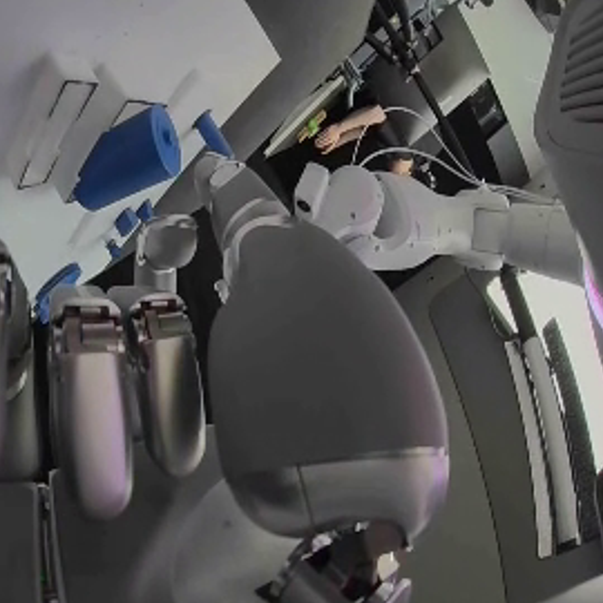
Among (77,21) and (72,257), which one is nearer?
(77,21)

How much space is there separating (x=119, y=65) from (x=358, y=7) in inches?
15.94

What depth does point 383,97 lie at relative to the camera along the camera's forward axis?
141.7 centimetres

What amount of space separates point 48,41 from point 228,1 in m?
0.112

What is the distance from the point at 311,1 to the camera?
0.769 ft

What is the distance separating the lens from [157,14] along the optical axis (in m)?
0.100

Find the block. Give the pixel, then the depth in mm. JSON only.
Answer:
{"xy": [132, 152], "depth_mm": 119}

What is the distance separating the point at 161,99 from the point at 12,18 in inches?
5.06

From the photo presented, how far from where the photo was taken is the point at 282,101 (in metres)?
0.502

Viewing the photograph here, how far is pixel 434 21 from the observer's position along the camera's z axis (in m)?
1.233

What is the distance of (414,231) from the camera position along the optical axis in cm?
41.6

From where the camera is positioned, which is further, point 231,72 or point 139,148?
point 231,72

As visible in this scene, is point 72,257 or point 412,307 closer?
point 72,257

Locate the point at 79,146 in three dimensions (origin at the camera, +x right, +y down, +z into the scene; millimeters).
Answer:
(-103, -59, 105)

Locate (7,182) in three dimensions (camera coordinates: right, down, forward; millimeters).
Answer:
(-140, -45, 91)

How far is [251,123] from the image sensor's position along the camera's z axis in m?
0.456

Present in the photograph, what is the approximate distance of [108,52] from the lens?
9.2 centimetres

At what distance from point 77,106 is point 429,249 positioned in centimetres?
46.6
